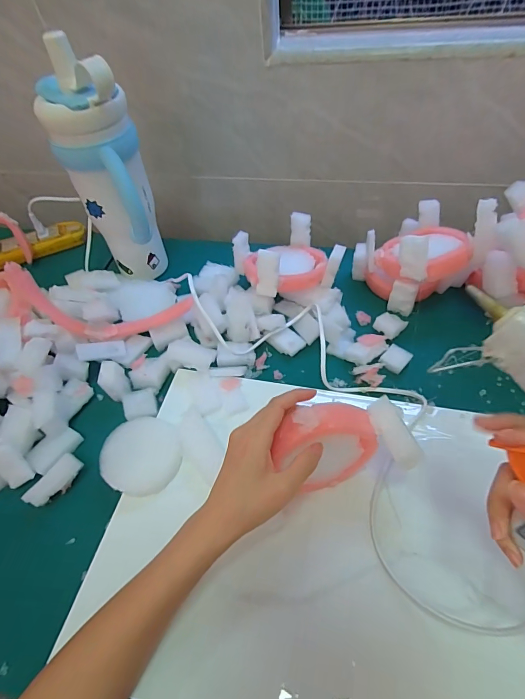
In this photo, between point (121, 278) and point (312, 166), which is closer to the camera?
point (121, 278)

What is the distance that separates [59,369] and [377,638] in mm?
421

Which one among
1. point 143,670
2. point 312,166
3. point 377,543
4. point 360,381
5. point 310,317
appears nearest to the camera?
point 143,670

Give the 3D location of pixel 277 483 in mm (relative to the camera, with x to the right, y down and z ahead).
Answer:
(11, 99, 284)

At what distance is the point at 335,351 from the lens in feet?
1.591

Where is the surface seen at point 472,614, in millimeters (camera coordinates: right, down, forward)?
(164, 207, 300)

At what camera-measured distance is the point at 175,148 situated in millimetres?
688

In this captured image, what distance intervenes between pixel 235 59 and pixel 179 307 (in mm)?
380

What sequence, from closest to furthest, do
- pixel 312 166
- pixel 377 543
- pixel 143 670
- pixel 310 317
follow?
1. pixel 143 670
2. pixel 377 543
3. pixel 310 317
4. pixel 312 166

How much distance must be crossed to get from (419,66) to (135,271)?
489mm

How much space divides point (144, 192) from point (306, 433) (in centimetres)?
39.2

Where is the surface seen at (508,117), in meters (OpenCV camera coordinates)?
(0.344, -0.326, 0.538)

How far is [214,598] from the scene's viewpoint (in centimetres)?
31.9

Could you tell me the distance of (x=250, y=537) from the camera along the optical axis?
13.46 inches

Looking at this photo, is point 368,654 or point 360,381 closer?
point 368,654

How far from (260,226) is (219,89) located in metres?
0.255

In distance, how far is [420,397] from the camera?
42.7 centimetres

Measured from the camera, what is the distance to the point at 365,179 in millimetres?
671

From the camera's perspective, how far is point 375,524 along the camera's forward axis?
350 mm

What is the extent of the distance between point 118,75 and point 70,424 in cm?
54.4

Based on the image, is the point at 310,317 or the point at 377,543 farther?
the point at 310,317

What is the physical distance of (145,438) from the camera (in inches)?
15.73

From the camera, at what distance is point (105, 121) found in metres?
0.426
